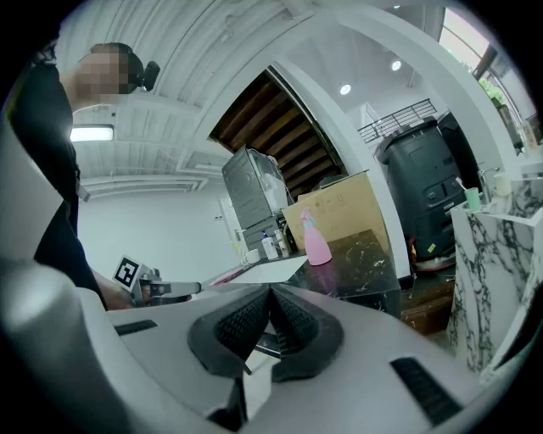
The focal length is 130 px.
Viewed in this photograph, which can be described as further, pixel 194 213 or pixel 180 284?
pixel 194 213

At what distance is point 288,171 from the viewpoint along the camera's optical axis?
8.098ft

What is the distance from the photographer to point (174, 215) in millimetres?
2189

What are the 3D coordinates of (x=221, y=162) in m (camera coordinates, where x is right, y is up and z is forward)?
(-1.048, 1.206, 2.473)

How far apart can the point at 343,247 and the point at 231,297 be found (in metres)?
0.522

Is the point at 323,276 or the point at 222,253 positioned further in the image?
the point at 222,253

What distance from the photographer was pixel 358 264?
0.289 meters

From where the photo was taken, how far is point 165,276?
1.737 metres

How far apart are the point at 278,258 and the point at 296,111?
76.44 inches

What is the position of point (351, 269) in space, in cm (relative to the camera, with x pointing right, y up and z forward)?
(20.7, -12.7, 28.6)

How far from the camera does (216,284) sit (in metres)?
0.660

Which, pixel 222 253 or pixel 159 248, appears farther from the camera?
pixel 222 253

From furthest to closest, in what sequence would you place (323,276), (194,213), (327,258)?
(194,213) → (327,258) → (323,276)

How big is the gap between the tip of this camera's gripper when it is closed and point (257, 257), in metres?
0.860

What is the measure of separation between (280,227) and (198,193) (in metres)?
2.417

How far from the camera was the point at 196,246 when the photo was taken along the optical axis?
7.682 ft

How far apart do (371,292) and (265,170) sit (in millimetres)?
1385

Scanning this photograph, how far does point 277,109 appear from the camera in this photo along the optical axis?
1479 millimetres

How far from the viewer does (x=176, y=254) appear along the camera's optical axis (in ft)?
6.586

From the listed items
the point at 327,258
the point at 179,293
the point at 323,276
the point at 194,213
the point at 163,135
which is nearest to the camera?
the point at 179,293

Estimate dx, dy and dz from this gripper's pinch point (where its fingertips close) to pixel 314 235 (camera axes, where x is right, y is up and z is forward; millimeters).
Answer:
(158, -2, 325)

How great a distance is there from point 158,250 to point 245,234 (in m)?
1.771

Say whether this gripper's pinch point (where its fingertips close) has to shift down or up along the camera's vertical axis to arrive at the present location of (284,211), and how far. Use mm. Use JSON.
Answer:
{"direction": "up", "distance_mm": 103}

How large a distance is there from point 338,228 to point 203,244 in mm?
2568

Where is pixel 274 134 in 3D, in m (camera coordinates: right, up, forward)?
(0.055, 1.315, 1.767)

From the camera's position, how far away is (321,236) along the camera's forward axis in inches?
16.95

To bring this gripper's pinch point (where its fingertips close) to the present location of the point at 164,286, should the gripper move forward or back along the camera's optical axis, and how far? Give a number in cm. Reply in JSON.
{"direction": "forward", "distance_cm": 8.8}
